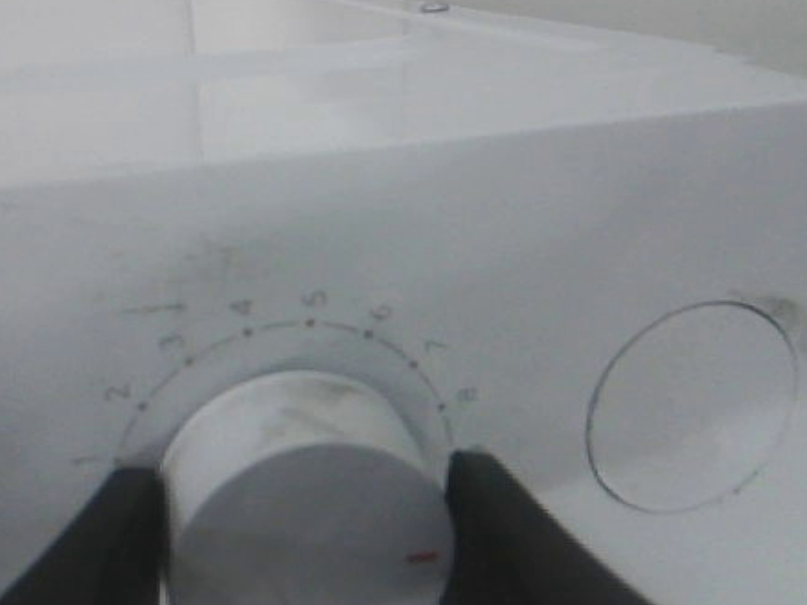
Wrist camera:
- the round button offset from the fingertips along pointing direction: 18 millimeters
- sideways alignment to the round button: right by 60 millimeters
